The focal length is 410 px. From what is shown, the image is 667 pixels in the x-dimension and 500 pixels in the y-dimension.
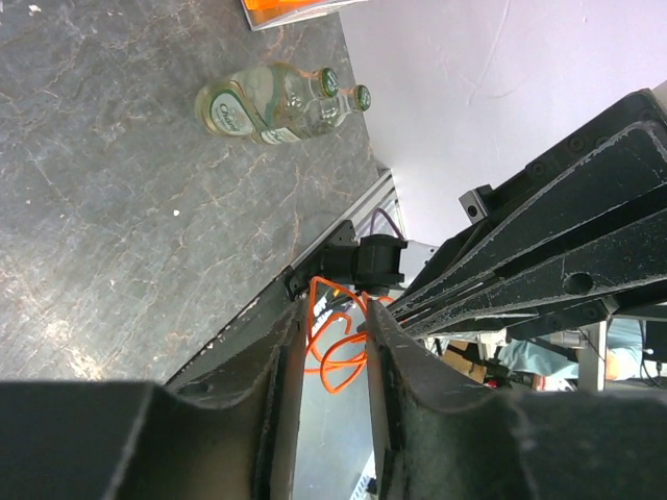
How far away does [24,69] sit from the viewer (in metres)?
0.321

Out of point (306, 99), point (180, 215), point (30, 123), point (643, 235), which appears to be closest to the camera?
point (643, 235)

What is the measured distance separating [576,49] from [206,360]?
2.268 ft

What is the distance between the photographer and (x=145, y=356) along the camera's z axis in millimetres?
412

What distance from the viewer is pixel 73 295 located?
0.354m

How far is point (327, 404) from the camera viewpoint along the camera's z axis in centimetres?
68.7

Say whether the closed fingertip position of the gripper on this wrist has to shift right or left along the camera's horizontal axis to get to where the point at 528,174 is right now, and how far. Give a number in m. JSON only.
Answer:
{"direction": "right", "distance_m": 0.083}

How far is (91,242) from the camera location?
366 mm

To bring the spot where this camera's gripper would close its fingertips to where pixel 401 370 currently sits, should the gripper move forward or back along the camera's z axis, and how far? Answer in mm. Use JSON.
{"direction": "back", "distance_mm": 68}

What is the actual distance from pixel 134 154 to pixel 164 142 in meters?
0.037

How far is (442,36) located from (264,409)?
2.489 ft

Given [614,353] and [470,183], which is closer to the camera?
[470,183]

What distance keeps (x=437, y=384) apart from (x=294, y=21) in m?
0.650

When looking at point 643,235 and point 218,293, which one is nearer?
point 643,235

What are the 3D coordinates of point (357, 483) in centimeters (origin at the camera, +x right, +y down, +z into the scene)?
(3.5, 45.0, 78.4)

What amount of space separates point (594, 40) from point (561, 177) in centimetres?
62.0

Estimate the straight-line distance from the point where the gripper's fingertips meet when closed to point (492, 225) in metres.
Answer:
0.087

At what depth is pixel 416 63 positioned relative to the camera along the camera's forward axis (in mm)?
726

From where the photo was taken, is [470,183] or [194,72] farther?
[470,183]

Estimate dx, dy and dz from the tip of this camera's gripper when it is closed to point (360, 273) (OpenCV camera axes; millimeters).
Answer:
(31, 13, 444)

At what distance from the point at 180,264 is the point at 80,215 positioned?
0.371ft

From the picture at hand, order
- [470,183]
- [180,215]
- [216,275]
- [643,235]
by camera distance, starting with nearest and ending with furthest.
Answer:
[643,235], [180,215], [216,275], [470,183]

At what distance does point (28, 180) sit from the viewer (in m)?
0.324

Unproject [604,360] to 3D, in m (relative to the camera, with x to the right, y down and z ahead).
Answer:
(0.614, 0.255, 0.937)

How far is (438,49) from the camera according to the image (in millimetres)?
699

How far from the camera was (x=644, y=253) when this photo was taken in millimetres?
131

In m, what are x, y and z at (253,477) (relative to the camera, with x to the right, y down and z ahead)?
(-0.013, 0.034, 0.061)
